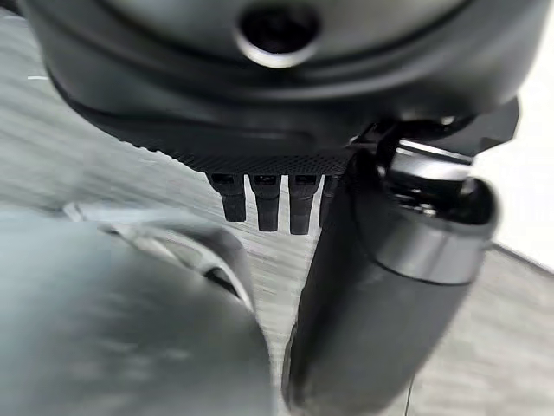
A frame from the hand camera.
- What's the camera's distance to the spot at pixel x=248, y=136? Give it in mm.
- Approximately 60 mm
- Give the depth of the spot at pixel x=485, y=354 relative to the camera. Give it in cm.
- Approximately 89.0 cm
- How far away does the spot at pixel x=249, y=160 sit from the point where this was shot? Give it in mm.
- Approximately 83 mm
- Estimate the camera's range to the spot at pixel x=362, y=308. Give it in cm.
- Approximately 6.5 cm
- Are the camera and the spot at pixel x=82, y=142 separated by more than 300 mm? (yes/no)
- Yes
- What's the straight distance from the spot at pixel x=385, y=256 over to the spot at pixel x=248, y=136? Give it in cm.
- Approximately 4.1 cm
